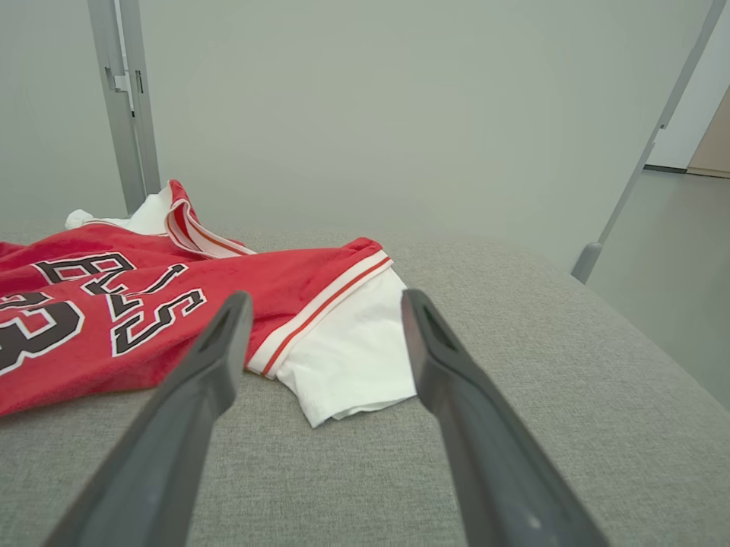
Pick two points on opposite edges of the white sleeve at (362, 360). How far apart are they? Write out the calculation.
True span ≈ 7.7 cm
Opposite edges: (328, 313), (393, 403)
Span in the image = √((393 - 328)² + (403 - 313)²) = 111 px
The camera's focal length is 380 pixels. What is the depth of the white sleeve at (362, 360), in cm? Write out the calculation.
Distance = focal length · true span / span in the image = 380 · 7.7 / 111 = 26.4 cm
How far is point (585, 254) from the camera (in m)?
0.84
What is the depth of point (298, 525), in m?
0.18
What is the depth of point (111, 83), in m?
0.63
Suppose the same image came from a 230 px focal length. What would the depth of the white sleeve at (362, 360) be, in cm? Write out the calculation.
Distance = focal length · true span / span in the image = 230 · 7.7 / 111 = 16.0 cm
